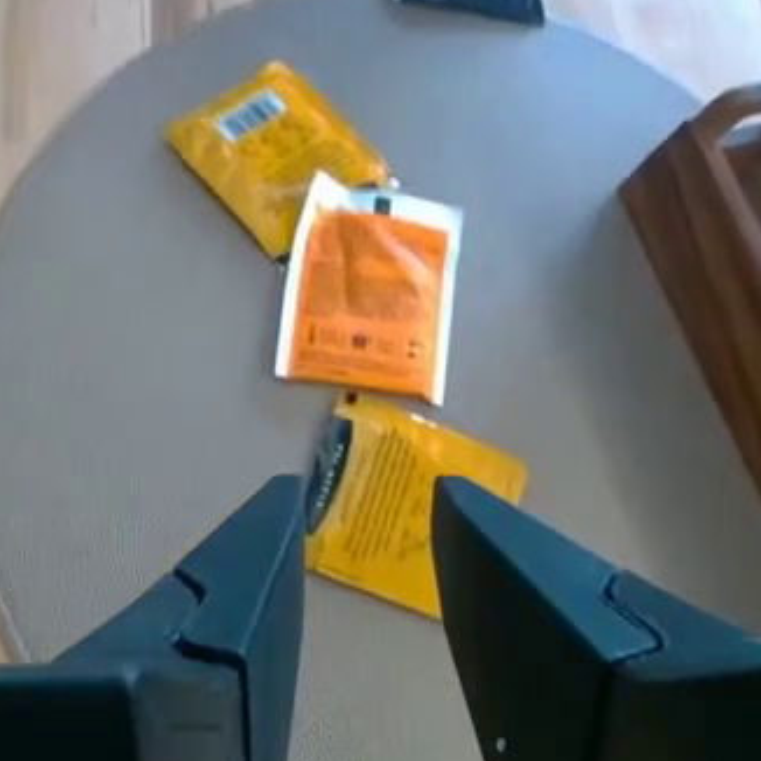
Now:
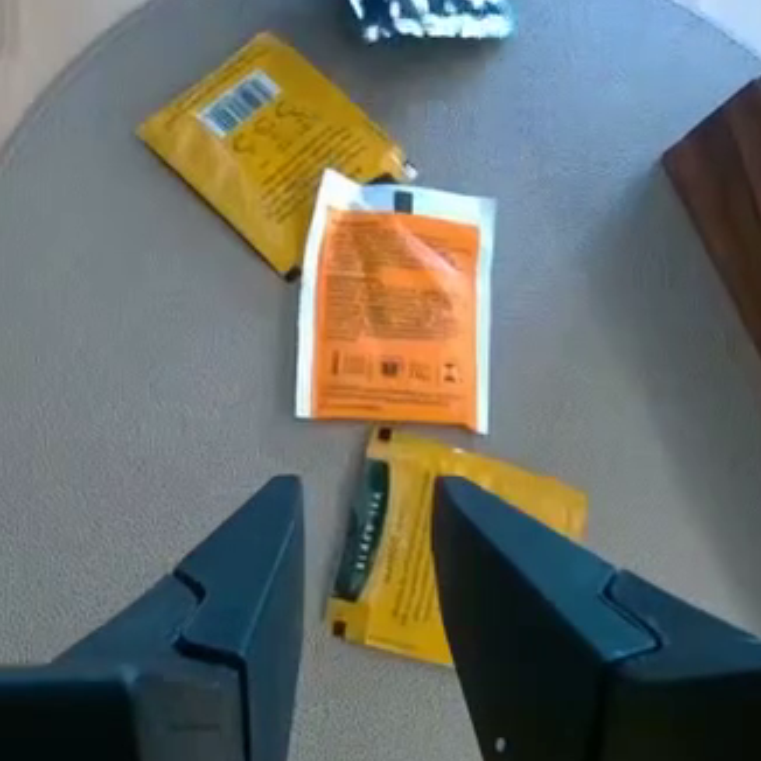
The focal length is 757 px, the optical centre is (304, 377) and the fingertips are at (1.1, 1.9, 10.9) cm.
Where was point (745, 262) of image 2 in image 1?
[684, 274]
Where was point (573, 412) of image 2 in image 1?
[519, 391]
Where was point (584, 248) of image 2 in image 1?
[541, 252]
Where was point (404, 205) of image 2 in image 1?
[383, 209]
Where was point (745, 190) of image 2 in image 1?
[682, 212]
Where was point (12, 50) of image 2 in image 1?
[21, 130]
